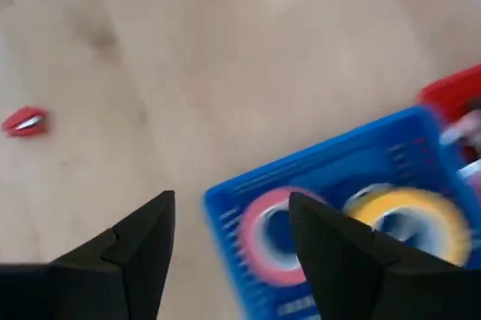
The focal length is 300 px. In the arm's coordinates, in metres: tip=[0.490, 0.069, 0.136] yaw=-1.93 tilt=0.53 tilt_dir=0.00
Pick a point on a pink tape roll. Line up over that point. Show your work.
Pink tape roll: at (268, 233)
Going straight down, the gripper lands at: (250, 201)
Error right in the picture ≈ 0.012 m
Error up in the picture ≈ -0.022 m
Picture right, in the arm's axes = (cos(yaw), sin(yaw)) = (cos(-1.93), sin(-1.93)) = (-0.352, -0.936)
Picture up, in the arm's axes = (-sin(yaw), cos(yaw)) = (0.936, -0.352)
Move = error right × picture right + error up × picture up = 0.012 × (-0.352, -0.936) + (-0.022) × (0.936, -0.352) = (-0.025, -0.003) m
New position = tip + move = (0.490, 0.069) + (-0.025, -0.003) = (0.465, 0.066) m
Distance to move = √((-0.025)² + (-0.003)²) = 0.025 m
Lined up before moving (within 0.02 m)? 0.025 ≥ 0.02, so no
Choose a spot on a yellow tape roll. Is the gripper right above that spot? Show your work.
Yellow tape roll: at (411, 218)
Going straight down, the gripper lands at: (250, 201)
Error right in the picture ≈ 0.098 m
Error up in the picture ≈ -0.011 m
Picture right, in the arm's axes = (cos(yaw), sin(yaw)) = (cos(-1.93), sin(-1.93)) = (-0.352, -0.936)
Picture up, in the arm's axes = (-sin(yaw), cos(yaw)) = (0.936, -0.352)
Move = error right × picture right + error up × picture up = 0.098 × (-0.352, -0.936) + (-0.011) × (0.936, -0.352) = (-0.045, -0.088) m
New position = tip + move = (0.490, 0.069) + (-0.045, -0.088) = (0.445, -0.019) m
Distance to move = √((-0.045)² + (-0.088)²) = 0.099 m
Lined up (within 0.02 m)? 0.099 ≥ 0.02, so no
